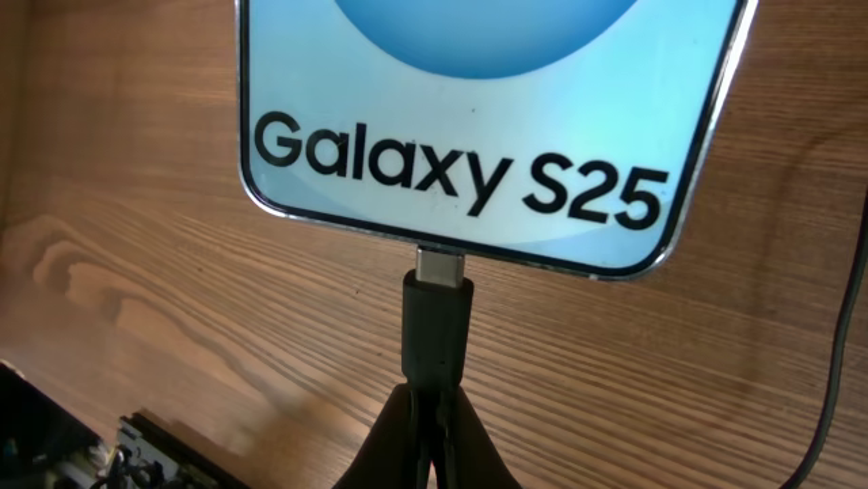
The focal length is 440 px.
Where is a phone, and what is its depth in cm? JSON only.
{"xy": [486, 128], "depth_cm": 6.1}
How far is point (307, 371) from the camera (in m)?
0.382
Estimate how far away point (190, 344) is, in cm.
45.6
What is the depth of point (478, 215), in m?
0.065
